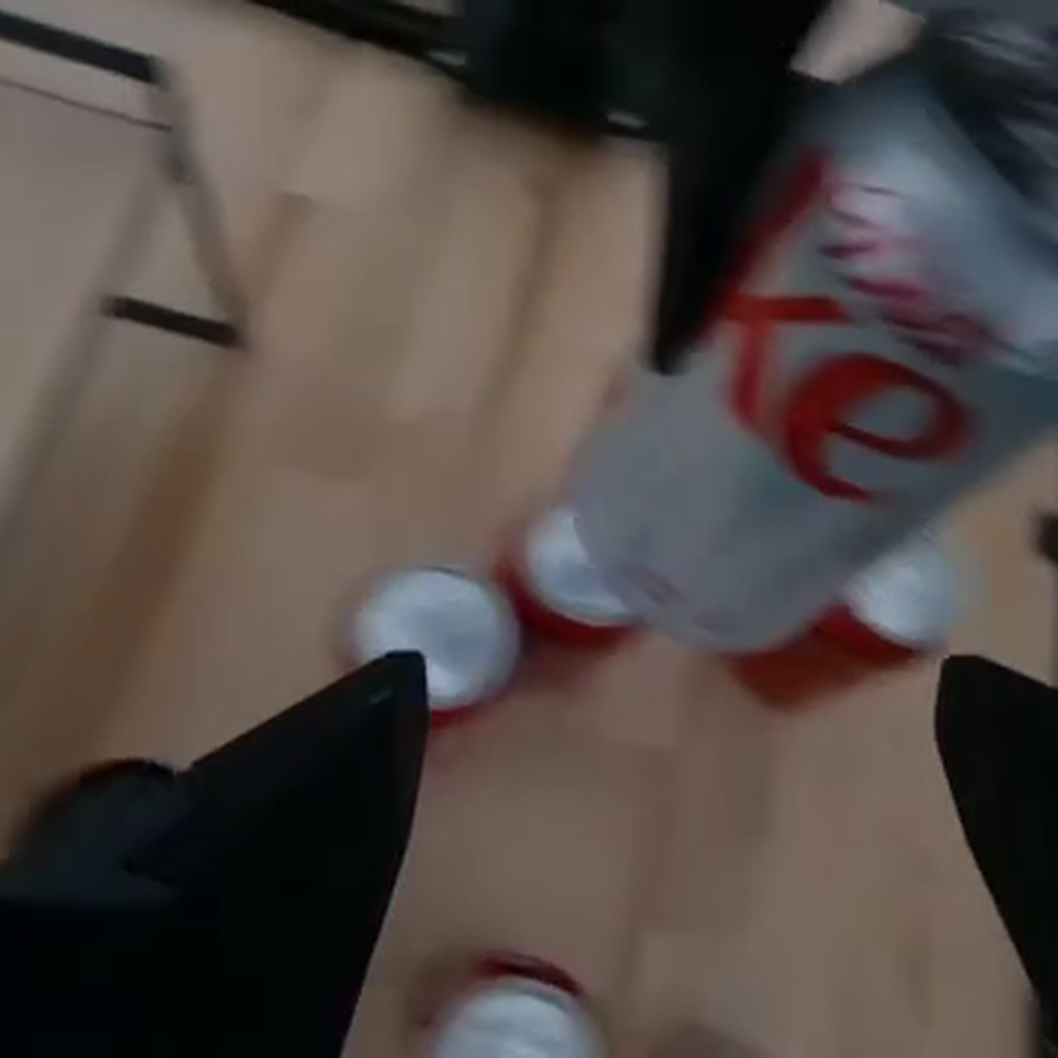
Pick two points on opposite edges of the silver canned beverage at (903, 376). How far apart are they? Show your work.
Real size ≈ 5.5 cm
Endpoints: (759, 223), (993, 471)
Apparent size = √((993 - 759)² + (471 - 223)²) = 341 px
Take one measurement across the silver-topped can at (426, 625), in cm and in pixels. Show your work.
Real size ≈ 5.8 cm
Endpoints: (370, 583), (504, 684)
Apparent size = √((504 - 370)² + (684 - 583)²) = 168 px
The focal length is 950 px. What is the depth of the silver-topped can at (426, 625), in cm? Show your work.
Depth = focal length · real size / apparent size = 950 · 5.8 / 168 = 32.8 cm
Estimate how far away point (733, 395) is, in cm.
16.8
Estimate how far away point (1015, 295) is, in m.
0.135
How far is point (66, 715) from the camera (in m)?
0.406
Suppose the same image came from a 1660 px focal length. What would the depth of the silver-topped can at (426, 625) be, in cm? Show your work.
Depth = focal length · real size / apparent size = 1660 · 5.8 / 168 = 57.3 cm
